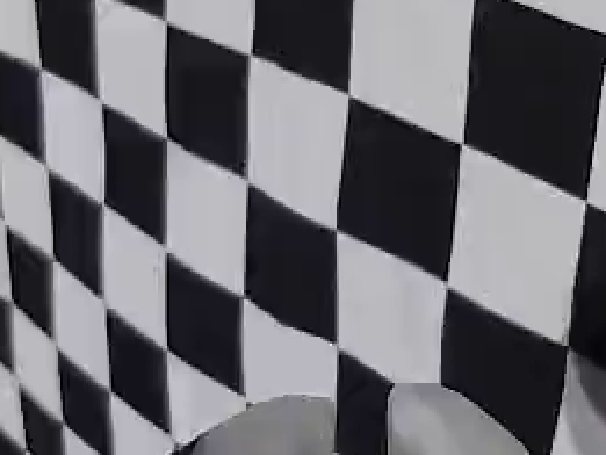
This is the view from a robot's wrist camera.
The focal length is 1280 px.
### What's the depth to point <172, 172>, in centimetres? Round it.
21 centimetres

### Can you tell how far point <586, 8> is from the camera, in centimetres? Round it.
14 centimetres

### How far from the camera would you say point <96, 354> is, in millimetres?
245 millimetres

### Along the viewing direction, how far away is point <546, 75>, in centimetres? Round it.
14 centimetres

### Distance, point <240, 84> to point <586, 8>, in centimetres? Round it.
6 centimetres

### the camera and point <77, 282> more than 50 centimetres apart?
nope

